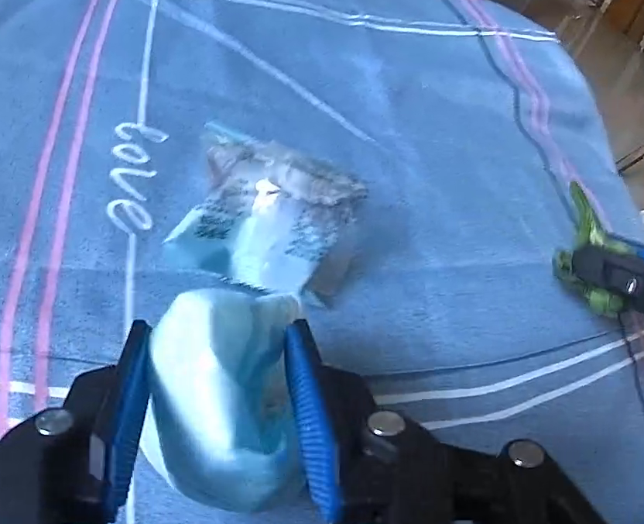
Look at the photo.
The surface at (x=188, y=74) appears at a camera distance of 26 cm.
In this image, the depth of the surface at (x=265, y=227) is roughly 18 cm.
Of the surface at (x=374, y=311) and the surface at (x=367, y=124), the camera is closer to the surface at (x=374, y=311).
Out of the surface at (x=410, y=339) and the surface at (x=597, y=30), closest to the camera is the surface at (x=410, y=339).
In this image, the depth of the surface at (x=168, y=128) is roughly 23 cm.
